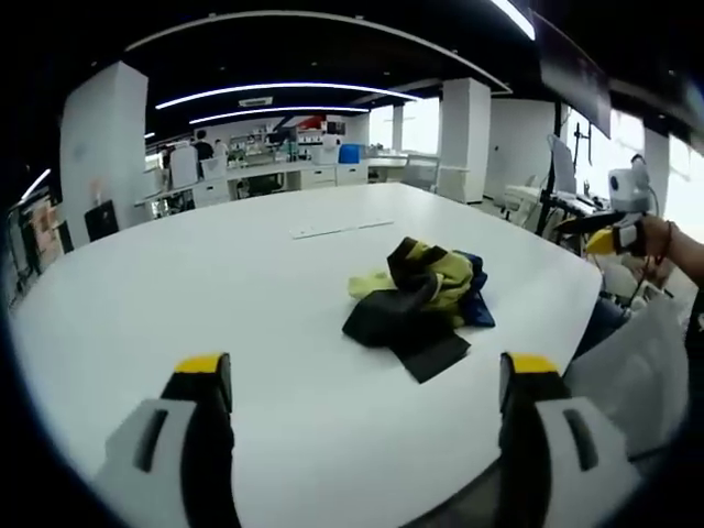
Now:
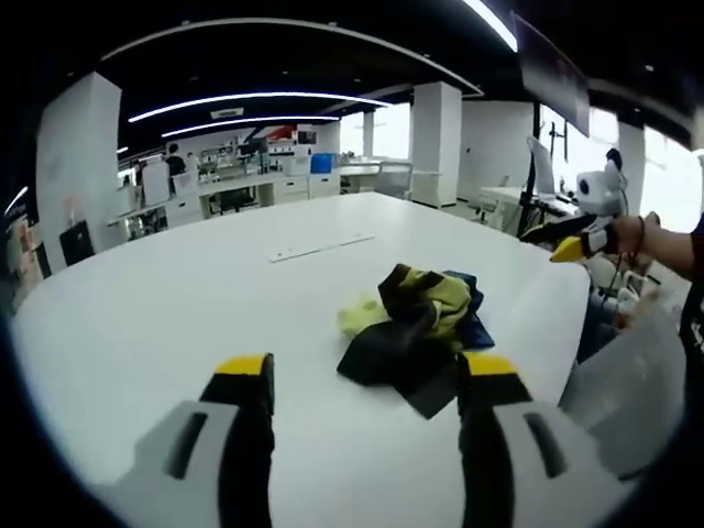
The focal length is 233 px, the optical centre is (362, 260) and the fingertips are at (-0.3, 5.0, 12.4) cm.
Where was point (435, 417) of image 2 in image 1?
[427, 382]
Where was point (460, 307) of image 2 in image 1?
[461, 282]
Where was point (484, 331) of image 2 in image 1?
[486, 310]
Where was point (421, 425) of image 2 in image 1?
[414, 388]
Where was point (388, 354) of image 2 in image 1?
[389, 319]
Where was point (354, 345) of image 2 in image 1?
[360, 308]
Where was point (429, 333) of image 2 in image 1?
[430, 304]
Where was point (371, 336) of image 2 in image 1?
[375, 300]
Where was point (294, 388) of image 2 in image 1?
[301, 345]
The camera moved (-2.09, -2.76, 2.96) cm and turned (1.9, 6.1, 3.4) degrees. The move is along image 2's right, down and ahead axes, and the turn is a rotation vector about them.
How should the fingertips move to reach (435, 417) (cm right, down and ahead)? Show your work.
Same point in image 1: (427, 382)
Lens distortion: too large to triangulate
Estimated depth ≈ 19.6 cm
Right of the camera ≈ 7.7 cm
Down from the camera ≈ 16.7 cm
Offset = (right, down, depth) − fingertips = (7.7, 16.7, 19.6) − (-0.3, 5.0, 12.4) = (8.0, 11.7, 7.2) cm
Between the fingers? no
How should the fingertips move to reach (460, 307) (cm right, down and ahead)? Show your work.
Same point in image 1: (461, 282)
Lens distortion: small
Without the rotation = (461, 282) rotated by (-1.9, -6.1, -3.4) degrees = (434, 284)
Parallax in x = 434 − 460 = -26 px
Pixels from centre = 434 − 362 = 72 px
Depth = (focal length × move right − pixels from centre × move ahead) / parallax = (233 × (-2.09) − 72 × 2.96) / (-26) = (-486.97 − 213.12) / (-26) = -700.09 / (-26) = 26.9 cm
Right of the camera ≈ 12.3 cm
Down from the camera ≈ 5.9 cm
Offset = (right, down, depth) − fingertips = (12.3, 5.9, 26.9) − (-0.3, 5.0, 12.4) = (12.6, 0.9, 14.5) cm
Between the fingers? no
